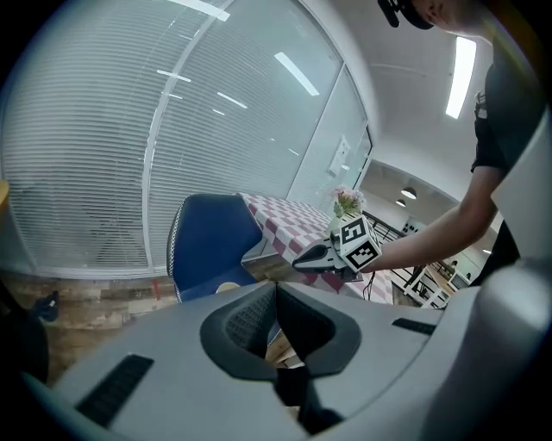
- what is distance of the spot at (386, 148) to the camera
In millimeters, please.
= 2211
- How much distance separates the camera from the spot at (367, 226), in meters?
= 0.224
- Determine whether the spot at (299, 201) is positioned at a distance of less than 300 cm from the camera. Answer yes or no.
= Yes
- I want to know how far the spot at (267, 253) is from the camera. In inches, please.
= 62.4
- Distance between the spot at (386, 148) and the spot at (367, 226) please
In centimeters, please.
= 341.8
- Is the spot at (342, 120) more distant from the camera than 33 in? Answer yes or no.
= Yes
